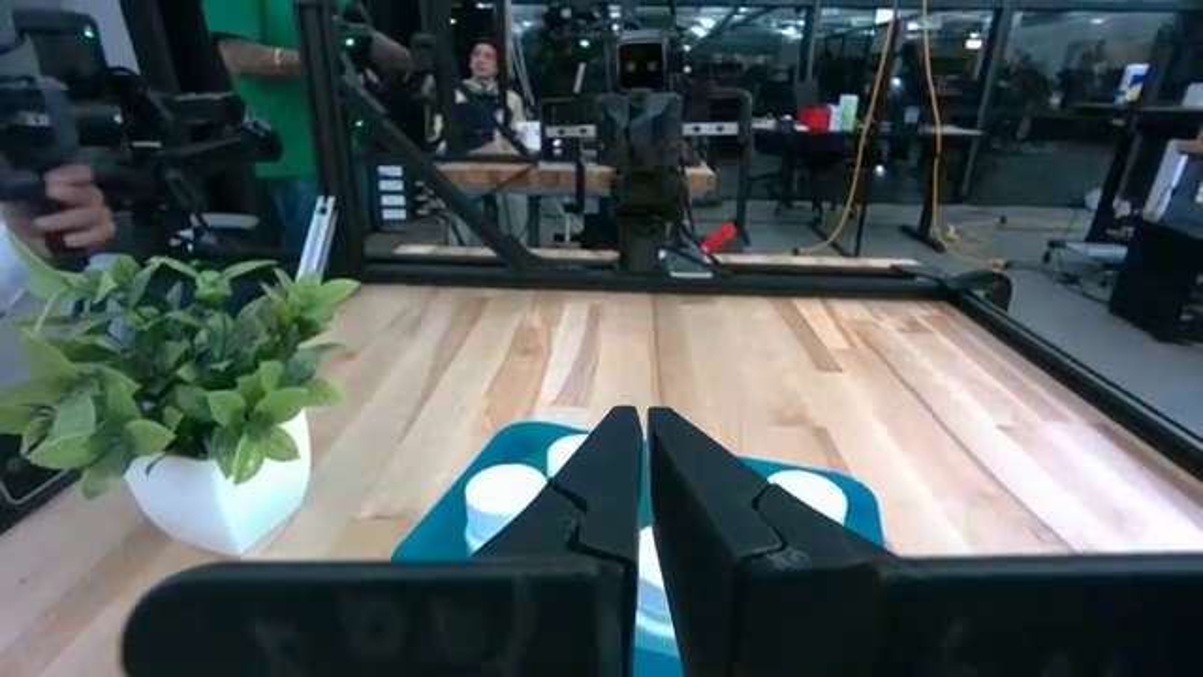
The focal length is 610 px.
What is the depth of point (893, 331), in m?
0.630
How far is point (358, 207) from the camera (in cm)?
72.5
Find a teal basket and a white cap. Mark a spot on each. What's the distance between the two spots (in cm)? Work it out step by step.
Teal basket: pixel (433, 544), depth ≈ 25.4 cm
White cap: pixel (508, 486), depth ≈ 26.8 cm
Difference across the image ≈ 3.6 cm
Depth difference = 26.8 − 25.4 = 1.4 cm
Total distance = √(difference across the image² + depth difference²) = √(3.6² + 1.4²) = 3.9 cm
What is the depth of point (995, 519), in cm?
36.0
